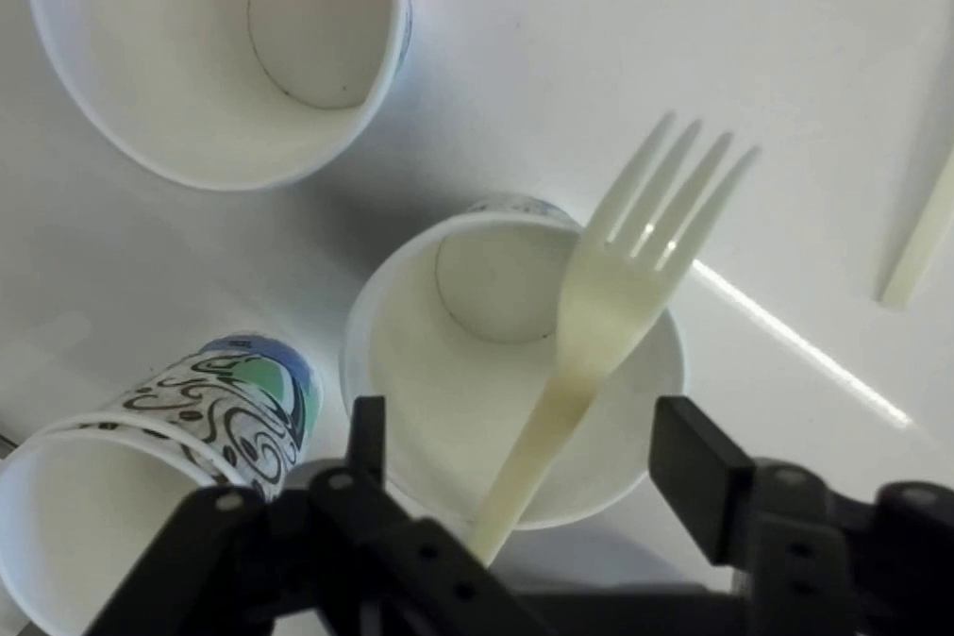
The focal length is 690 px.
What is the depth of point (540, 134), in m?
0.26
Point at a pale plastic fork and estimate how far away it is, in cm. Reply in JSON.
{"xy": [599, 320], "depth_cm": 15.6}
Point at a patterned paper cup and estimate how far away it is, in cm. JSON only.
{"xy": [441, 415], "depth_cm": 22.1}
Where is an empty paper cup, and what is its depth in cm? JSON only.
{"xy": [185, 105], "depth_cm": 19.4}
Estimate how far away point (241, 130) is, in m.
0.20
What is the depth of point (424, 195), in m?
0.28
